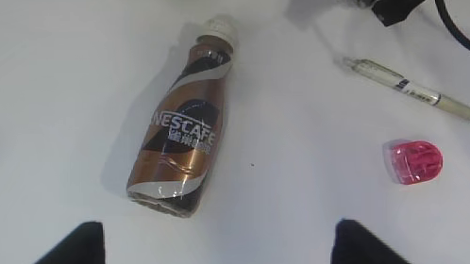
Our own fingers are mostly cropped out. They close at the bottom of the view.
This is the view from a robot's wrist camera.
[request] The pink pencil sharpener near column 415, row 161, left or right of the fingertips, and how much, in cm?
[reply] right: 17.9 centimetres
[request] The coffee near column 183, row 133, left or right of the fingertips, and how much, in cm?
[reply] left: 2.5 centimetres
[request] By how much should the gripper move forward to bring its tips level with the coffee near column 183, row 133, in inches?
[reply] 8.8 inches
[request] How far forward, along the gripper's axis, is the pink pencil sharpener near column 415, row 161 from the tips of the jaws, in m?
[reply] 0.280 metres
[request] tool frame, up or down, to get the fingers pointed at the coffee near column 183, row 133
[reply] down
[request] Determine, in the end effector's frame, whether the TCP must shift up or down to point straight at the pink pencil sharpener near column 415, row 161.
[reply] down
